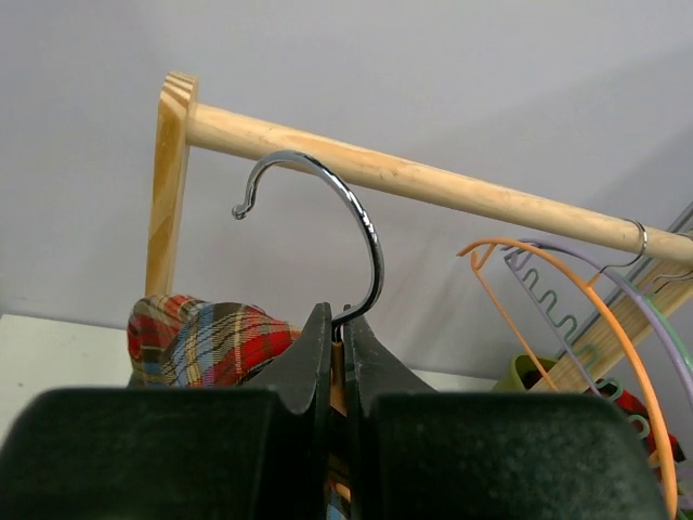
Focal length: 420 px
Prompt: Give me the depth of point 4,323. Reply in plain English.
Response: Point 4,323 is at a depth of 72.9 cm.

Prompt: What's the distance to point 258,220 from the camera position? Reply in plain English.
Response: From the viewpoint of this photo, point 258,220 is 69.1 cm away.

Prompt: Which sits closer to the camera, point 645,134 or point 83,157, in this frame? Reply in plain English.
Response: Of point 83,157 and point 645,134, the one nearer the lens is point 83,157.

Prompt: Is point 63,83 more distant from the camera than 40 cm? Reply YES or NO.
Response: YES

